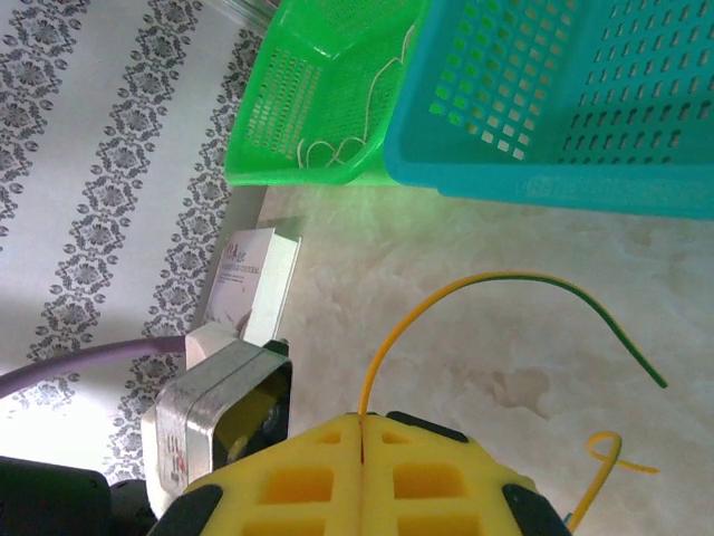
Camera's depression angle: 34 deg
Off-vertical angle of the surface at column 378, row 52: 90 deg
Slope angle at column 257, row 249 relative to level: 0 deg
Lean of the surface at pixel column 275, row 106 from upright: 7 deg
